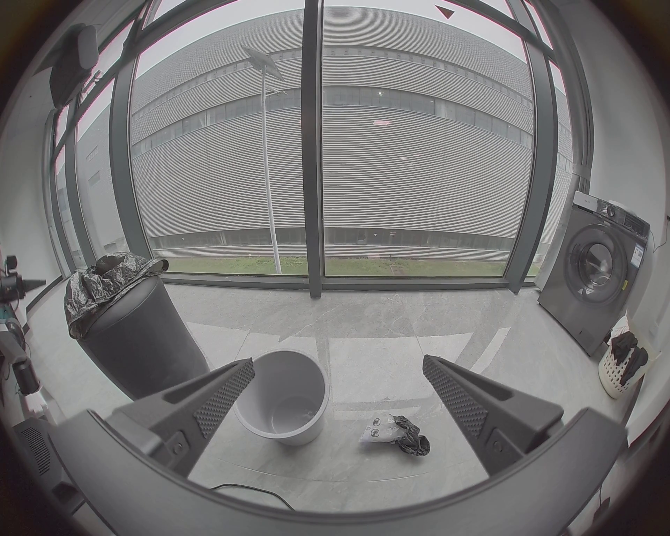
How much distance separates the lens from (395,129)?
16.83 inches

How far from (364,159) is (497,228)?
22.06 inches

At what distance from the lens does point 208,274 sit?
0.646 metres

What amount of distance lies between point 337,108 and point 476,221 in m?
0.589

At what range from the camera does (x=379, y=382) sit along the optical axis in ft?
1.120

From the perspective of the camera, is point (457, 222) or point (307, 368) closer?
point (307, 368)

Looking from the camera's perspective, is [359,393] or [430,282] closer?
[359,393]

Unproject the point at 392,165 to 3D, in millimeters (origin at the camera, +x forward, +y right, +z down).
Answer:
(477, 172, -305)

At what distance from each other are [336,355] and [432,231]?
49.1 centimetres

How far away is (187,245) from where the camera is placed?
602mm

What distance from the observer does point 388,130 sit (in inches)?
16.94

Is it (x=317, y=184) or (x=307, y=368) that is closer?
(x=307, y=368)

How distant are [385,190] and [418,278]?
1.075 feet

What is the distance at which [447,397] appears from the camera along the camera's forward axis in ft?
0.211

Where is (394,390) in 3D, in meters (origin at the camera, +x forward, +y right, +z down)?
(0.330, 0.129, 0.258)

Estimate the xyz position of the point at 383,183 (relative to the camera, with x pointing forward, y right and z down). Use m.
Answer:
(0.504, 0.148, -0.257)

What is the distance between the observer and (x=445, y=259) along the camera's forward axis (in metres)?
0.598

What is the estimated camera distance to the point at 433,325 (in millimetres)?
460

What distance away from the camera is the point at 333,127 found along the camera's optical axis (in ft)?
1.431

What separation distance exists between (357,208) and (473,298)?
1.672 feet

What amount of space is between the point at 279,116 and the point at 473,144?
609mm
